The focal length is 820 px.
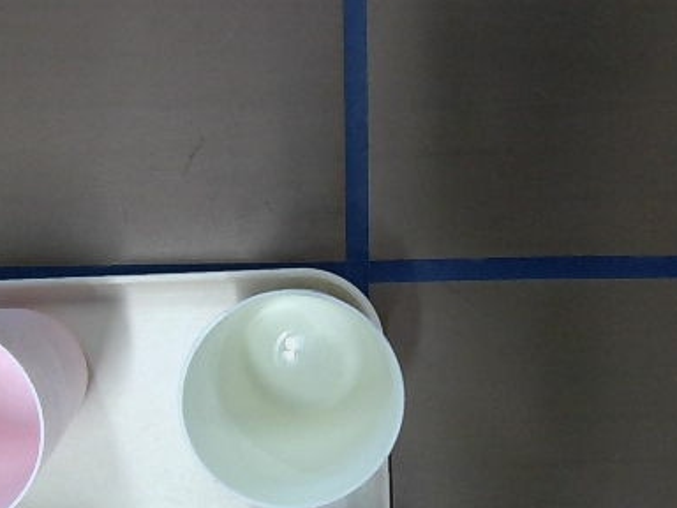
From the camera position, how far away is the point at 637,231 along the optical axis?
0.357 meters

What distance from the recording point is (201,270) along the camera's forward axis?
35.9 centimetres

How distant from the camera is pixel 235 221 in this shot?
35.7 centimetres

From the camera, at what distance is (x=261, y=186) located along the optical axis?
1.166 feet

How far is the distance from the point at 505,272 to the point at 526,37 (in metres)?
0.100

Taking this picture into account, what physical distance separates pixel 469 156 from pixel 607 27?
0.258 ft

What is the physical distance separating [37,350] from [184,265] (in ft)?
0.256

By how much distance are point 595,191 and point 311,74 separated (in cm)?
13.2

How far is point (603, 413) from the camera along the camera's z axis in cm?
36.4

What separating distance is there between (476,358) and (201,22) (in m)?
0.187

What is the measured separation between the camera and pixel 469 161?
0.354 metres

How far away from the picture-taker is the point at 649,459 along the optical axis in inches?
14.40

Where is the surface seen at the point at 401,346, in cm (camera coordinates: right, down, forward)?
(2.8, 4.1, 36.3)

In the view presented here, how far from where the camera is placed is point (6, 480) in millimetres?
310

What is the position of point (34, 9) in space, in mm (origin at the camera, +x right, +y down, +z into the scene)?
(-126, -101, 349)

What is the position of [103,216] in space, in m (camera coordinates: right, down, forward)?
(-0.101, -0.016, 0.357)

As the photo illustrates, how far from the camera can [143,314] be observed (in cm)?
35.9

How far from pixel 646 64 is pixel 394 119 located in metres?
0.110
